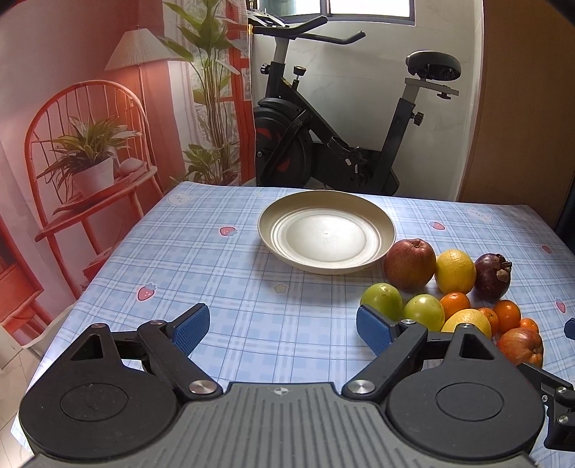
does the fruit @ (410, 265) sit further than 20 cm away from the lens
Yes or no?
yes
From the camera, how far is the cream plate @ (325, 234)? Report lengths in centimeters. Number only.
38.8
From the camera's point of view, is the blue checked cloth @ (216, 270) more than 20 cm away? Yes or no?
yes
